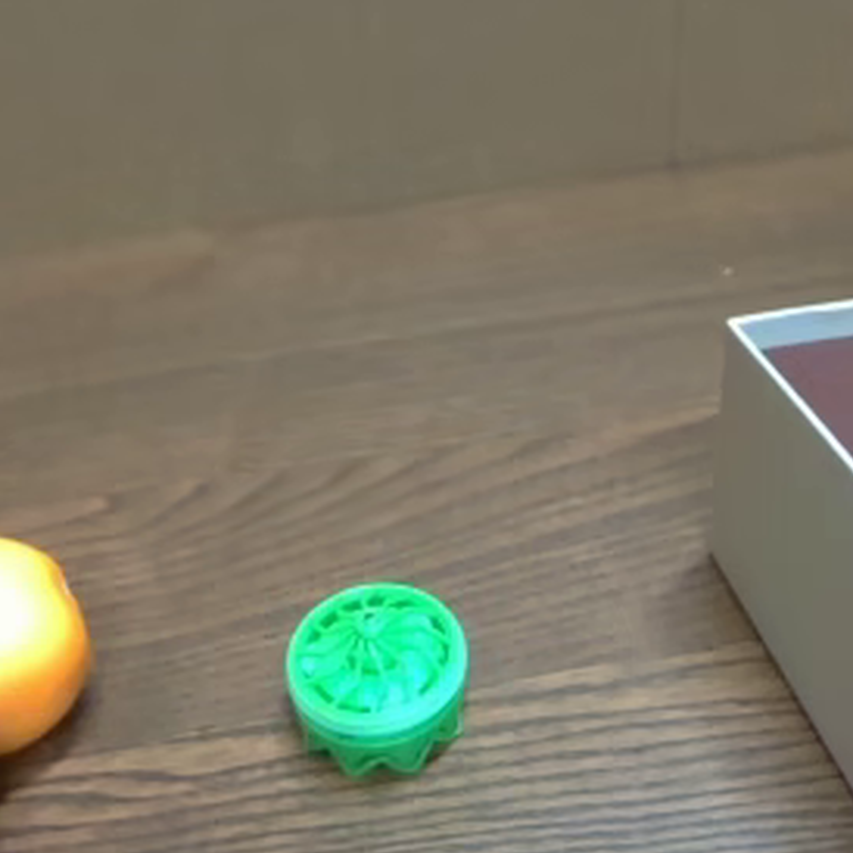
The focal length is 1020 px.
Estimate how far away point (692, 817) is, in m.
0.259
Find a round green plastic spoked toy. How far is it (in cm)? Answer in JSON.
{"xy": [375, 645], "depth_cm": 28.7}
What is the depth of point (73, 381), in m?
0.473
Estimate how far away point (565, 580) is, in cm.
33.5
